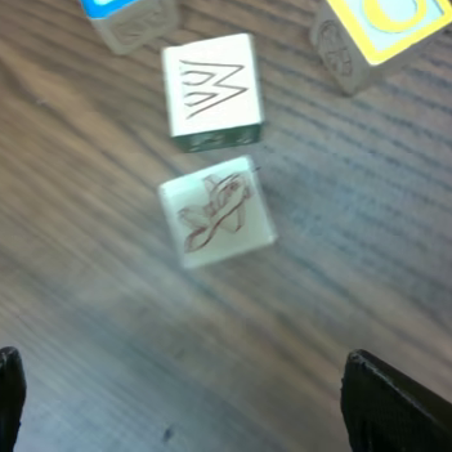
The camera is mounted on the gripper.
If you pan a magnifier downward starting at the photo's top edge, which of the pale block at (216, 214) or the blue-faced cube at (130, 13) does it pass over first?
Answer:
The blue-faced cube.
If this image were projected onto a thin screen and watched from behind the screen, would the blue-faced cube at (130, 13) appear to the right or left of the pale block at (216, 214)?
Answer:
Right.
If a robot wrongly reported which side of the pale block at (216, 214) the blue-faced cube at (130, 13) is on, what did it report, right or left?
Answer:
Right.
